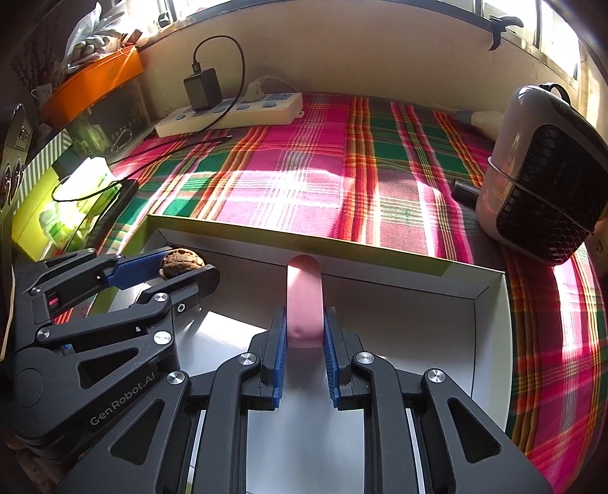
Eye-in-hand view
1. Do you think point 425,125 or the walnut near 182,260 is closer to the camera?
walnut near 182,260
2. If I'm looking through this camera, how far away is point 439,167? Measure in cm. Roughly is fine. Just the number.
21
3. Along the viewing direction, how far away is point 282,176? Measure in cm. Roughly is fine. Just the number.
21
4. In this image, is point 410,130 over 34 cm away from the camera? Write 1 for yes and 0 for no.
0
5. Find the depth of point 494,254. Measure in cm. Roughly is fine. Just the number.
14
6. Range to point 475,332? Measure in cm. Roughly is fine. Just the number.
11
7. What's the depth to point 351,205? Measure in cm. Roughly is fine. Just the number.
18
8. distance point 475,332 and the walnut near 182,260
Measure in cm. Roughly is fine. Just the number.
19
